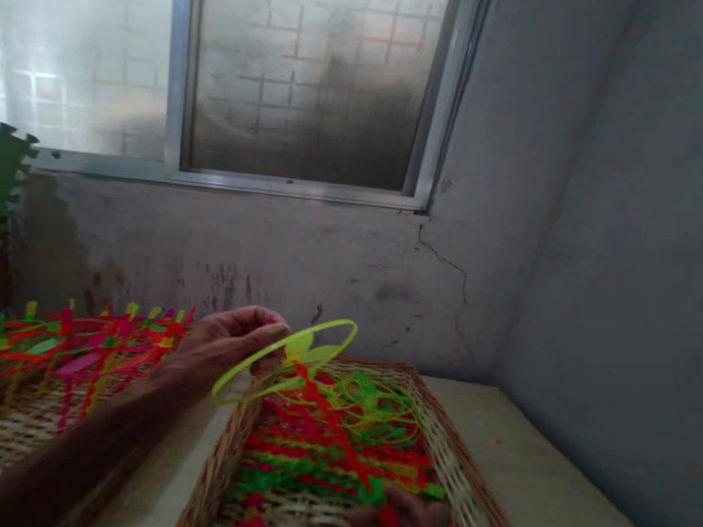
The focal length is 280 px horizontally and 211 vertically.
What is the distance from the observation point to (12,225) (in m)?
0.604

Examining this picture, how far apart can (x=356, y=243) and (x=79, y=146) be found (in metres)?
0.786

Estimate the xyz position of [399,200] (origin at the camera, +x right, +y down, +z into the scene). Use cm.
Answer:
(12.0, -21.5, 73.4)

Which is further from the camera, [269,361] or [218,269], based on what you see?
[218,269]

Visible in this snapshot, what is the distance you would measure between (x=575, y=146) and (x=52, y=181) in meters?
1.178

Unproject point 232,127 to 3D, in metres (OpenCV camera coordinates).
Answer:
(-0.320, -0.485, 0.728)

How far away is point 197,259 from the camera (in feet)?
2.174

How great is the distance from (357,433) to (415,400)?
0.492 feet

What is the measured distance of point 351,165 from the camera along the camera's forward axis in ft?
2.549

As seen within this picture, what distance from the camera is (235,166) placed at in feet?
2.478

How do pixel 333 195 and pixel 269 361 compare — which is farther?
pixel 333 195

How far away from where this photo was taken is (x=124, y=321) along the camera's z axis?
18.44 inches

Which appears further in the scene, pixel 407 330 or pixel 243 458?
pixel 407 330

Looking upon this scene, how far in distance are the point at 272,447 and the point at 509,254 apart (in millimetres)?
700

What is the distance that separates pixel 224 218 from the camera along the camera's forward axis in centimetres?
64.4

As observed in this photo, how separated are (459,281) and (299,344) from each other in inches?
23.45

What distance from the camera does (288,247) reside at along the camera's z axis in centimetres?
67.2

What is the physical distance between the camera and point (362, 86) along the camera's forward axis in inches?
28.70

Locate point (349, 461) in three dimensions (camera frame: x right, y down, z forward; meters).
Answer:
(-0.004, 0.361, 0.373)

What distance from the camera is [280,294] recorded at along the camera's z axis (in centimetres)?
69.5

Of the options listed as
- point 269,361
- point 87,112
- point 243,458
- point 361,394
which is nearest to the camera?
point 269,361

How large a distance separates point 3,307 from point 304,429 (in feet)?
3.124

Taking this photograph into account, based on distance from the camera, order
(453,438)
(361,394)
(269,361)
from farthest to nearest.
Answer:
(361,394) > (453,438) > (269,361)
